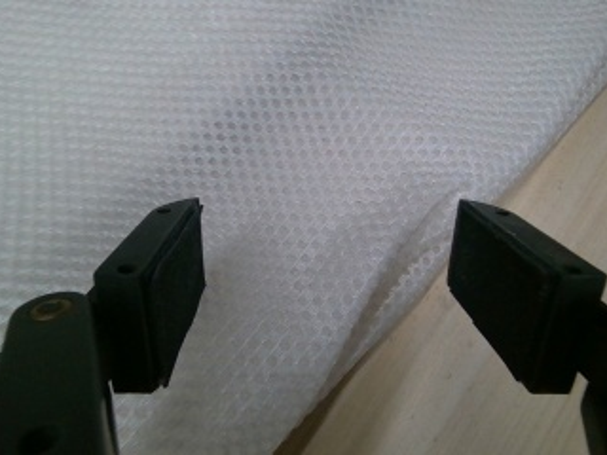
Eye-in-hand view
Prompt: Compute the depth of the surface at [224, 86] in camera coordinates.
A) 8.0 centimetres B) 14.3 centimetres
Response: B

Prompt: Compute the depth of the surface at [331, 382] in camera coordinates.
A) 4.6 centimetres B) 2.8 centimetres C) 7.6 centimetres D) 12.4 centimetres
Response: D

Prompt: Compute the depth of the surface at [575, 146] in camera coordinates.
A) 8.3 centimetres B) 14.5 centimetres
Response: B

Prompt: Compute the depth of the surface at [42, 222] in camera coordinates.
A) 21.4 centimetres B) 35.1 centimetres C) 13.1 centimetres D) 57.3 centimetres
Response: C

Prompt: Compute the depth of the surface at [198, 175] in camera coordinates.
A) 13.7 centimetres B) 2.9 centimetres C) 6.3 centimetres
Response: A

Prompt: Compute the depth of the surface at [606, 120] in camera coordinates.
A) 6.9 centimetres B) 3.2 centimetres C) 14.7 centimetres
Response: C

